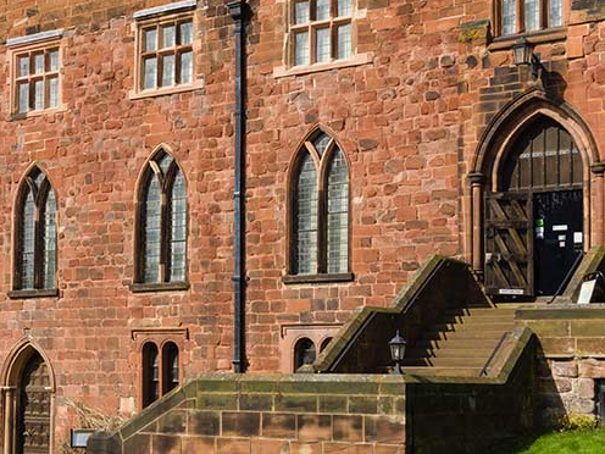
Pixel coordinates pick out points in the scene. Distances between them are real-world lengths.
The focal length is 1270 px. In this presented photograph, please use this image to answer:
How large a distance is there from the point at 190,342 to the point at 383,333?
6742mm

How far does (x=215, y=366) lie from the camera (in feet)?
78.1

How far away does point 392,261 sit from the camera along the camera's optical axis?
71.7 feet

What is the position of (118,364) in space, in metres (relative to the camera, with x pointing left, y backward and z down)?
(3.67, -25.31, 2.74)

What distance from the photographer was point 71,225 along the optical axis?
26.4 meters

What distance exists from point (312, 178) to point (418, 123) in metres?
2.42

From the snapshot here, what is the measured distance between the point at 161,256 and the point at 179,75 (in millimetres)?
3625

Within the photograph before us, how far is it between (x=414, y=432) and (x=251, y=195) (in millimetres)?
10257

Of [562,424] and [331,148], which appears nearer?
[562,424]

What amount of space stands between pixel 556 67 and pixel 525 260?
311cm

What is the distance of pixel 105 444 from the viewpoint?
1600 centimetres

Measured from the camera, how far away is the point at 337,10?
23.1 m

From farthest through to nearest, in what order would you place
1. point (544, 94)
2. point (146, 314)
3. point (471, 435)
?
point (146, 314) > point (544, 94) > point (471, 435)

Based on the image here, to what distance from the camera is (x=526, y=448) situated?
1527cm

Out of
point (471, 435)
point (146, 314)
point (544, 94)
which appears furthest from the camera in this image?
point (146, 314)

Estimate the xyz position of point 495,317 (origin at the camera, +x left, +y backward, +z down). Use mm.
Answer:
(-2911, -19434, 1370)

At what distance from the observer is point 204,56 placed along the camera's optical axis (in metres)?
24.6

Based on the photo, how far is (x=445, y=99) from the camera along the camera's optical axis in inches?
849

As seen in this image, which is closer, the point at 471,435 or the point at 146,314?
the point at 471,435

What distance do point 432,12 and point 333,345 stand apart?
7.07m

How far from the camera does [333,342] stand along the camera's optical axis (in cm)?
1746

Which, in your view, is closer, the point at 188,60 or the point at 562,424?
the point at 562,424

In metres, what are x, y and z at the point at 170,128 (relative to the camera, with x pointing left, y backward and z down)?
(2.61, -24.95, -1.94)
